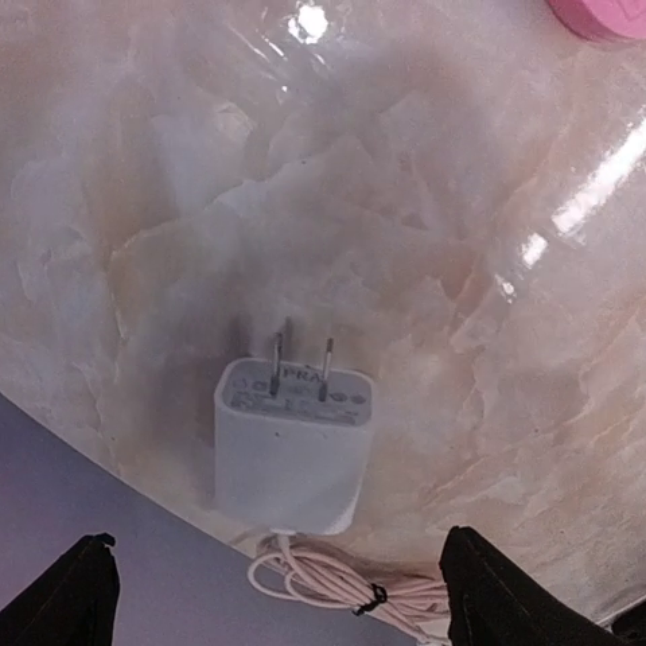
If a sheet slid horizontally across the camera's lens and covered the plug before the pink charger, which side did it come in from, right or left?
left
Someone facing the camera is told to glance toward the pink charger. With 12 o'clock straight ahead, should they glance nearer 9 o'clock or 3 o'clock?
9 o'clock
